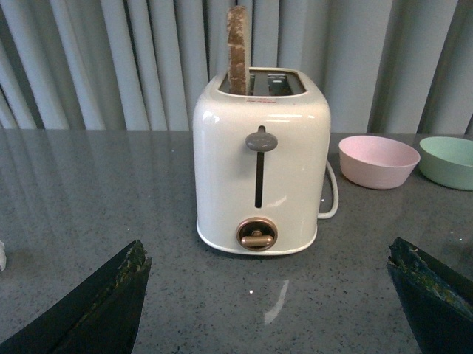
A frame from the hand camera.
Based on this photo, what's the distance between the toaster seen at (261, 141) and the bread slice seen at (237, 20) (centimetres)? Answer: ~14.2 centimetres
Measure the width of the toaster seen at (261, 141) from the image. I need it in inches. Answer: ~4.6 inches
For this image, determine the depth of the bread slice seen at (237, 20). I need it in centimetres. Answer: ~28.0 centimetres
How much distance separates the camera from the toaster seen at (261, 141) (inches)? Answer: ~8.4 inches
